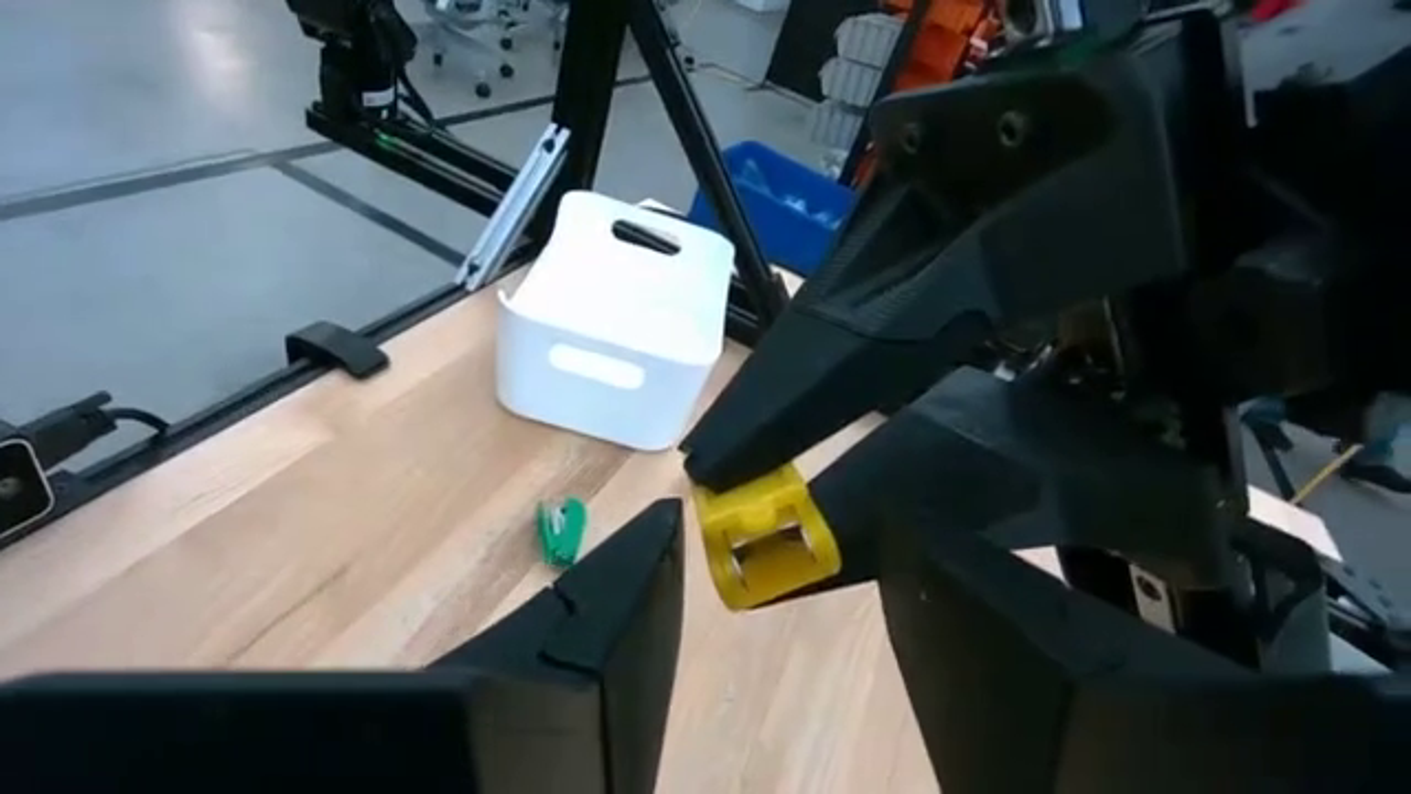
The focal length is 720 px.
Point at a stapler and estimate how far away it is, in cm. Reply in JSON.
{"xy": [766, 537], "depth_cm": 10.2}
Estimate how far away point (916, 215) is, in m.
0.12
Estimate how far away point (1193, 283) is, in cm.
11.1
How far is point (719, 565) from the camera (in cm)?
10.2
